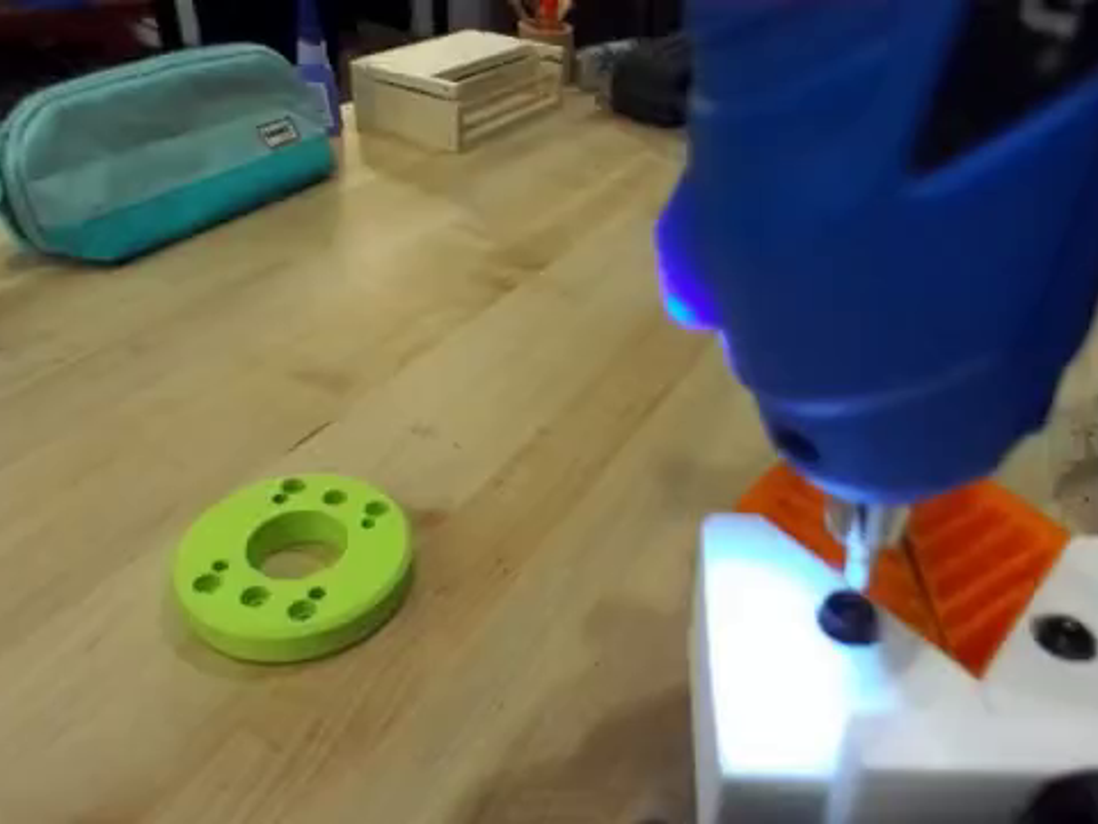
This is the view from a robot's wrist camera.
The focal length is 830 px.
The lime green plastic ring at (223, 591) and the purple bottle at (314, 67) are 53.8 centimeters apart.
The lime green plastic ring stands 2.1 centimeters high.
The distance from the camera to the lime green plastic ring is 31.6 centimeters.
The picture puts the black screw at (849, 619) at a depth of 8.8 centimeters.
